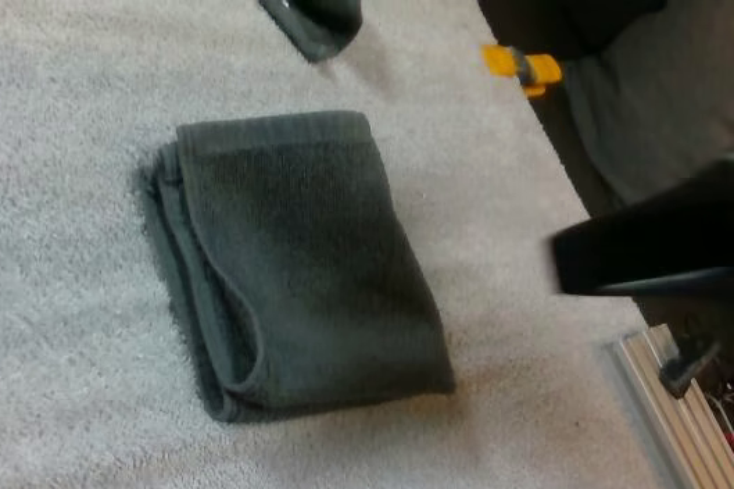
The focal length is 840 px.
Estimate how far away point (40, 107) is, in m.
0.349
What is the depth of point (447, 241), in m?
0.498
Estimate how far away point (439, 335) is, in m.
0.456
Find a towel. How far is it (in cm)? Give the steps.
Location: (307, 313)
Opposite edges: (243, 121), (337, 406)
Size in the image = sqrt((337 - 243)**2 + (406 - 121)**2) = 300 px
True size ~ 14.6 cm
Depth = focal length * true size / size in the image = 840 * 14.6 / 300 = 40.9 cm
